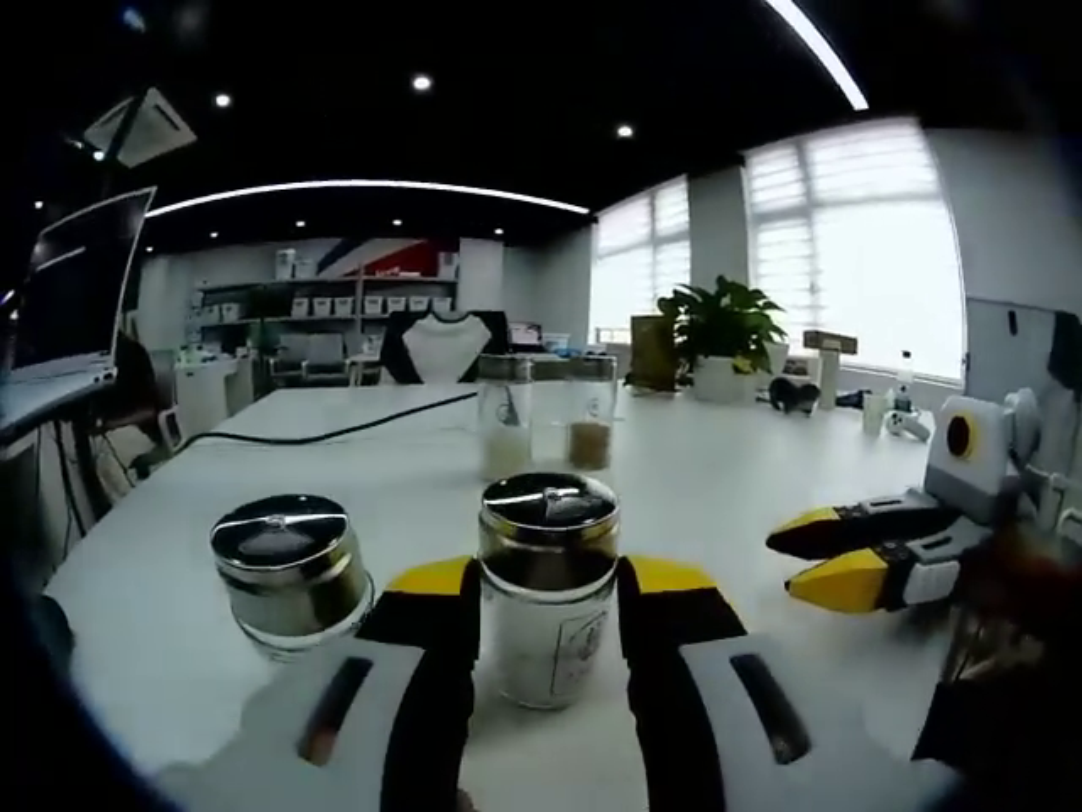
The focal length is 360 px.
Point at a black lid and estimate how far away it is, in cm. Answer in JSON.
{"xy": [276, 532], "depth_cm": 6.6}
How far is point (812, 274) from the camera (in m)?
1.881
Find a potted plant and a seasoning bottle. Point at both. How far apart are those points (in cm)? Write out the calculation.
Potted plant: at (727, 329), depth ≈ 89.5 cm
Seasoning bottle: at (504, 398), depth ≈ 32.3 cm
Gap in the image plane ≈ 57.0 cm
Depth gap = 89.5 − 32.3 = 57.2 cm
Straight-line distance = √(gap in the image plane² + depth gap²) = √(57.0² + 57.2²) = 80.8 cm
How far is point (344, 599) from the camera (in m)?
0.068
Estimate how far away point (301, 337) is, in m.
3.799
